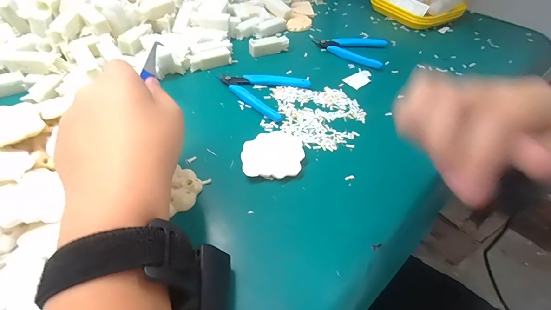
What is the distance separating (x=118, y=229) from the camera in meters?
0.142

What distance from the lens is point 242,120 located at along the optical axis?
13.67 inches

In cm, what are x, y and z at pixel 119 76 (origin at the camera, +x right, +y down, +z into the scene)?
(-10.7, -5.4, 19.6)

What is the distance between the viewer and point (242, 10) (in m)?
0.519

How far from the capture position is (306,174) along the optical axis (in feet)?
0.947

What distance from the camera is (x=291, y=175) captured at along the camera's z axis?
28.2 centimetres

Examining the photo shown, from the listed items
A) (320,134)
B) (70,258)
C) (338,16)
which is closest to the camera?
(70,258)

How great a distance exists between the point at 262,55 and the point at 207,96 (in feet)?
0.432

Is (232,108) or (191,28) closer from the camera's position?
(232,108)

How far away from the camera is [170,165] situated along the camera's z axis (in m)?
0.182

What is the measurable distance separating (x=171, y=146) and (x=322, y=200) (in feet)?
0.499

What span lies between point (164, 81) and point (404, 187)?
12.88 inches

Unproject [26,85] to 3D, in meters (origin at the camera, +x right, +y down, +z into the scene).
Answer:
(-0.305, -0.085, 0.349)

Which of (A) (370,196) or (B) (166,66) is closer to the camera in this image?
(A) (370,196)

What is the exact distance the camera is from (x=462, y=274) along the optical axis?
3.295ft

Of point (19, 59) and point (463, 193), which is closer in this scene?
point (463, 193)

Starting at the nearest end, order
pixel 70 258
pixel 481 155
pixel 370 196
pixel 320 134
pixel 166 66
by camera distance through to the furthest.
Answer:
pixel 70 258, pixel 481 155, pixel 370 196, pixel 320 134, pixel 166 66

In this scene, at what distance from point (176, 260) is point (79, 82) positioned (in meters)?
0.305

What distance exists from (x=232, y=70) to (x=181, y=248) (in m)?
0.323

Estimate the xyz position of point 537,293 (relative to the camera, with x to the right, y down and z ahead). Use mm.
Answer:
(887, 468, 972)

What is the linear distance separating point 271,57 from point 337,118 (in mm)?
171

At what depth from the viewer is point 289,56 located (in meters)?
0.460

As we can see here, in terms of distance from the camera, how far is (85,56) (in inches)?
14.08
